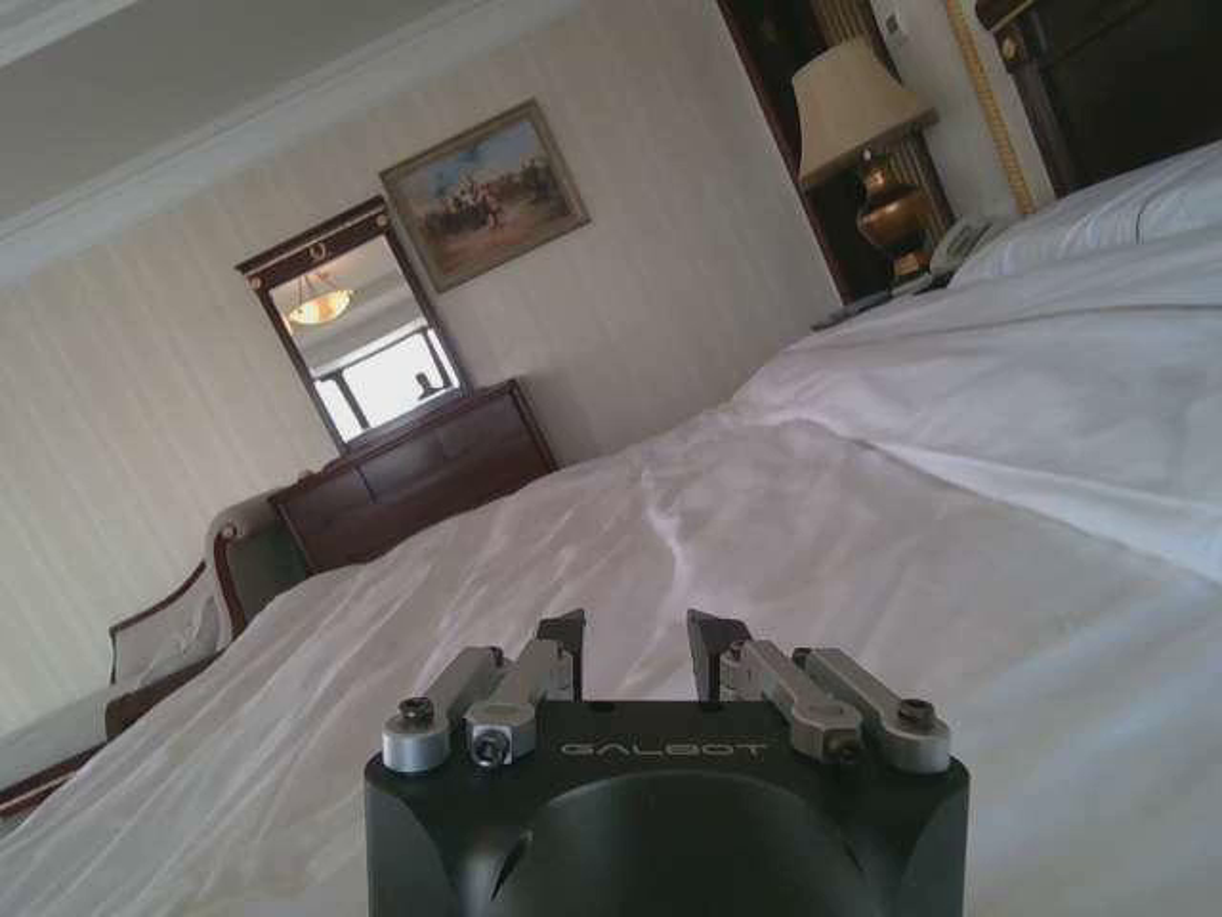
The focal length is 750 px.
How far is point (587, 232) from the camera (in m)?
3.466
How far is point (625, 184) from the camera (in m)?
3.447
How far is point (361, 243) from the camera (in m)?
3.388
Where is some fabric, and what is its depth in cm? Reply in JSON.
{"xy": [1165, 199], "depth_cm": 113.6}
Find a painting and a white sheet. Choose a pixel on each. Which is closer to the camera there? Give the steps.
Painting: at (482, 199), depth ≈ 341.9 cm
White sheet: at (961, 488), depth ≈ 58.0 cm
Depths: 58.0 < 341.9
Closer to the camera: white sheet
